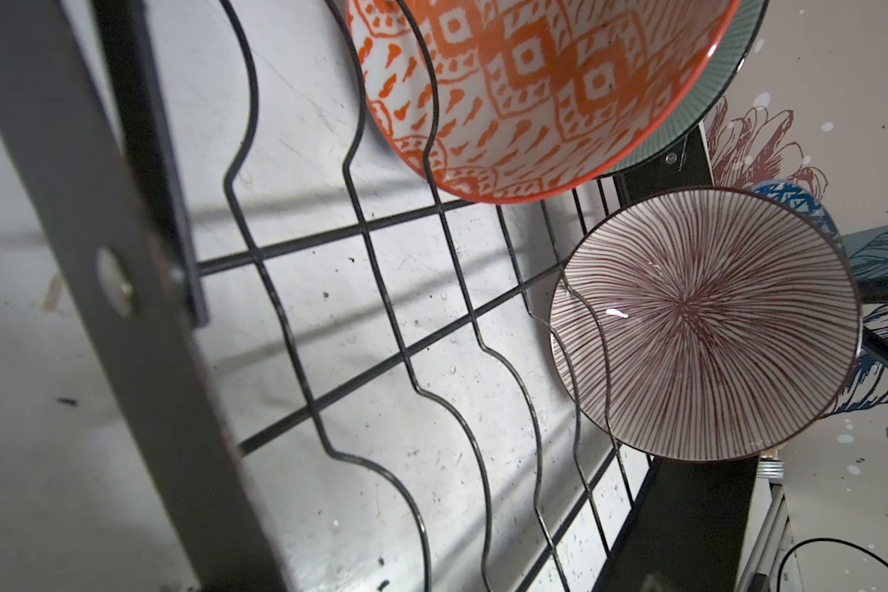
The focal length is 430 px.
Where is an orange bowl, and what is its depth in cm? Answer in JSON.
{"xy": [566, 58], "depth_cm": 15.8}
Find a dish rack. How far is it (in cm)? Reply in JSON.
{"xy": [420, 496], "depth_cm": 15.4}
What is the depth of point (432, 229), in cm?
17.6
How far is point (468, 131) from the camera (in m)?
0.167
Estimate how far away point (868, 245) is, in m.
0.522
